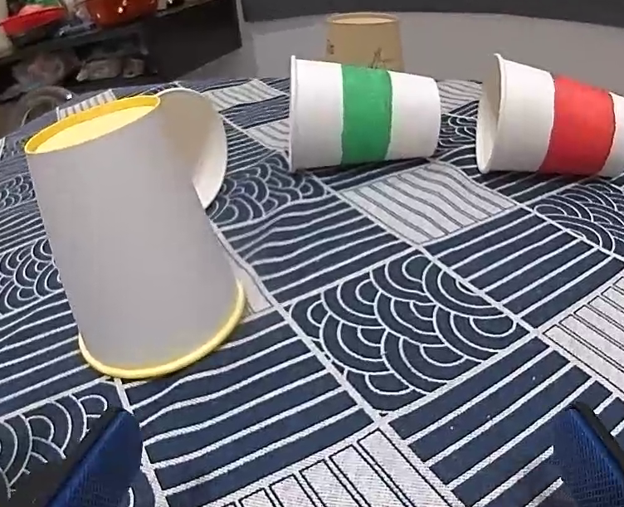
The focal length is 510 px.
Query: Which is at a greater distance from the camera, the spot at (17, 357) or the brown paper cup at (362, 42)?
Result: the brown paper cup at (362, 42)
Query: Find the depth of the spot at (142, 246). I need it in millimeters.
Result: roughly 167 millimeters
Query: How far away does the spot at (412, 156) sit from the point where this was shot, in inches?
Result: roughly 12.3 inches
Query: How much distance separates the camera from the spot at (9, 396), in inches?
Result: roughly 7.1 inches
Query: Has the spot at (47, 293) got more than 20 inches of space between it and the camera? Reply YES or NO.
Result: NO
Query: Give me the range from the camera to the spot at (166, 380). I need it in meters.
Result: roughly 0.184 meters
